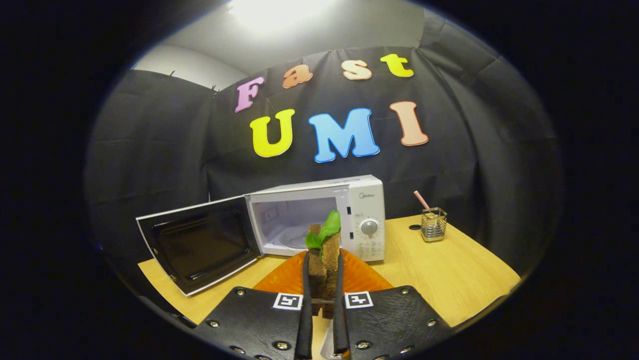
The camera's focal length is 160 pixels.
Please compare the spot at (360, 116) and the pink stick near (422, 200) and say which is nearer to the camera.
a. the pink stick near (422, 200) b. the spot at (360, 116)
a.
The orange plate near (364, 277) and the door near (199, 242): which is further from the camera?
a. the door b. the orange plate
a.
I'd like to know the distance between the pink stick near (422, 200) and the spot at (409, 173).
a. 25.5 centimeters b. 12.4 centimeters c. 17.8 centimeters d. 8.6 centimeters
a.
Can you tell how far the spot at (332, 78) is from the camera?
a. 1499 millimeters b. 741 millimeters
b.
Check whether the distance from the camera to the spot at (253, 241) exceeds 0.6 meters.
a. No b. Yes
a.
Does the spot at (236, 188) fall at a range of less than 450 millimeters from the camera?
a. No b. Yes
a.
